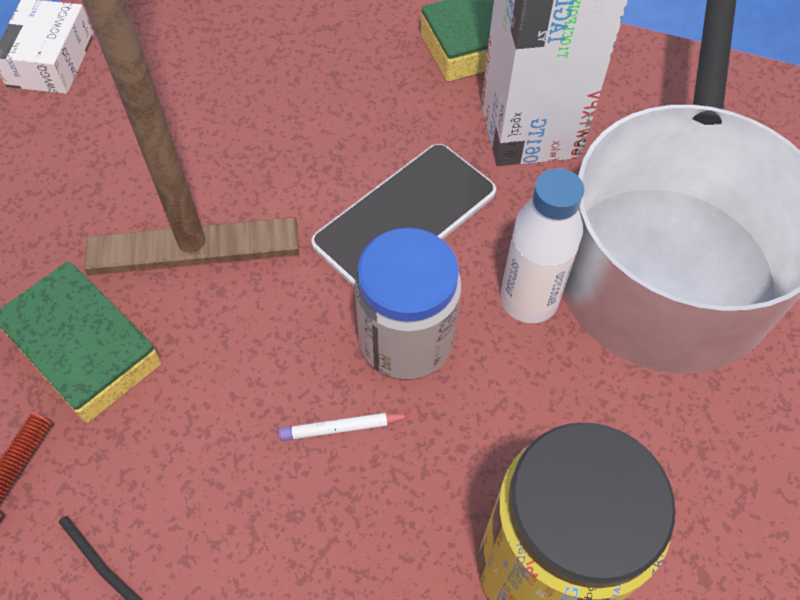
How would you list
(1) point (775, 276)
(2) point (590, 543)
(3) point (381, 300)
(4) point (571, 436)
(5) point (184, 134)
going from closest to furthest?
(2) point (590, 543) < (4) point (571, 436) < (3) point (381, 300) < (1) point (775, 276) < (5) point (184, 134)

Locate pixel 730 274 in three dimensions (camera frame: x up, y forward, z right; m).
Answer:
(0.019, 0.638, 0.250)

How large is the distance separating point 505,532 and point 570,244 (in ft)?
0.667

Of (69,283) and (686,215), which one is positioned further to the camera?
(686,215)

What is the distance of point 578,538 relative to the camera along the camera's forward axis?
39.5 cm

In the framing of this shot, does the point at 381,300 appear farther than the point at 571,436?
Yes

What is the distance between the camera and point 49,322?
584 mm

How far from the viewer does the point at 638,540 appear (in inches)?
15.53

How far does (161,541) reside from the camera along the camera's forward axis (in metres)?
0.537

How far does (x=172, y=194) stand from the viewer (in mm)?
573

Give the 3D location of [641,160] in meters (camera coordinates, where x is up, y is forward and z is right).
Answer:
(0.107, 0.646, 0.185)

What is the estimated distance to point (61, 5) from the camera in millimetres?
737

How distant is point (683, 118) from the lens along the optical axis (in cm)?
61.0

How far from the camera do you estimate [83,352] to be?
0.573 metres

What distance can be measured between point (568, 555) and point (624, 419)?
209mm

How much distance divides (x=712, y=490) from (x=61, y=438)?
0.438 m

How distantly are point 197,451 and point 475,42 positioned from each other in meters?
0.410

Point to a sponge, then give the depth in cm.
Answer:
(78,340), 57.7 cm
